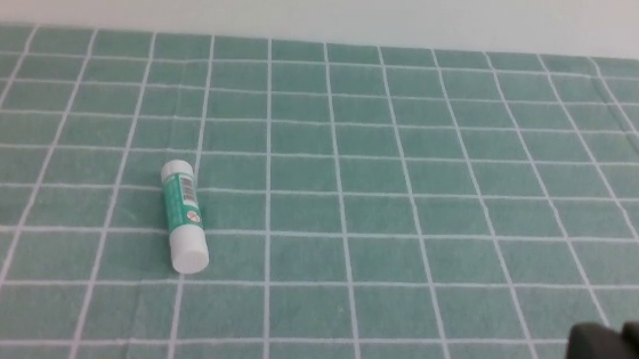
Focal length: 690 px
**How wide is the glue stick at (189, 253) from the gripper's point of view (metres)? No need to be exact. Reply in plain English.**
Edge to edge, the glue stick at (189, 253) spans 0.02 m.

